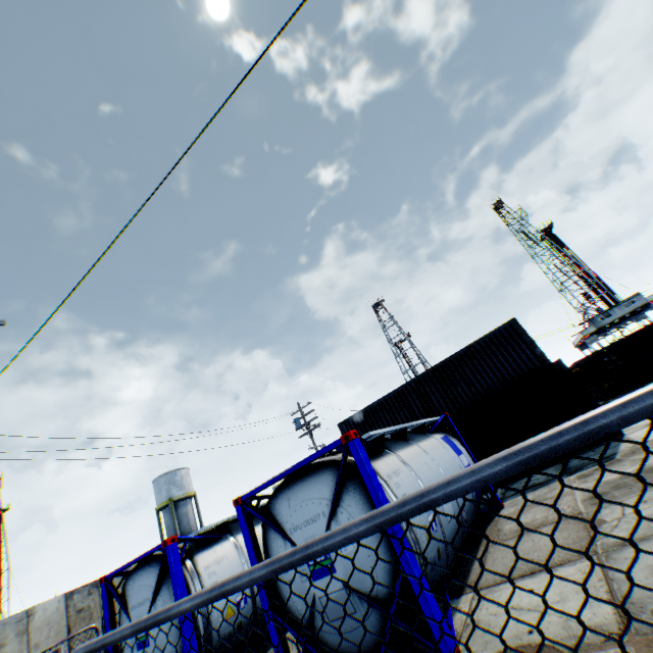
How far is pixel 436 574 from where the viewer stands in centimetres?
516

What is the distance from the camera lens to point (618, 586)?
13.0 feet

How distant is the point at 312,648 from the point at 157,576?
13.3ft

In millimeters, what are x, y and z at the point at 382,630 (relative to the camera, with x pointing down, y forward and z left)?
(4307, 4633, -789)

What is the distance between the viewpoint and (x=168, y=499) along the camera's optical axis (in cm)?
3697

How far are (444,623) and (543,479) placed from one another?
8.27 metres

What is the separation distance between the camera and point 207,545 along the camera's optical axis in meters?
7.99

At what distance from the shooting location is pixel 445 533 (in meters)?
5.98

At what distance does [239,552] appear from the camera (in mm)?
8234

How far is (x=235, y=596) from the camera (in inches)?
295

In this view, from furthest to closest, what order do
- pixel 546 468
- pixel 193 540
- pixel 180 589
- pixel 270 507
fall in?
pixel 546 468 → pixel 193 540 → pixel 180 589 → pixel 270 507

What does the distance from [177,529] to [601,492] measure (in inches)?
1600

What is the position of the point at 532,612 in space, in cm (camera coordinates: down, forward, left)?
(374, 427, -269)

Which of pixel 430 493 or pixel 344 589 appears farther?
pixel 344 589

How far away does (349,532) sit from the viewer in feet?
3.89

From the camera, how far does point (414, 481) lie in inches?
242

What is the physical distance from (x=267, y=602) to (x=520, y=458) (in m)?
6.47

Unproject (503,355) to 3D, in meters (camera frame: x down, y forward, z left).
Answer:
(1.52, 17.03, -9.23)

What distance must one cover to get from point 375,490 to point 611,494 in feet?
18.0

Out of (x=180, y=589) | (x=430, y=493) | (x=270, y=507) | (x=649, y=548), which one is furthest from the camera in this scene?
(x=180, y=589)

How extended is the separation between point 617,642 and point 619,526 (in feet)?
21.3

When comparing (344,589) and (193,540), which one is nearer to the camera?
(344,589)

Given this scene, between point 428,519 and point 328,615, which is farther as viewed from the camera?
point 428,519
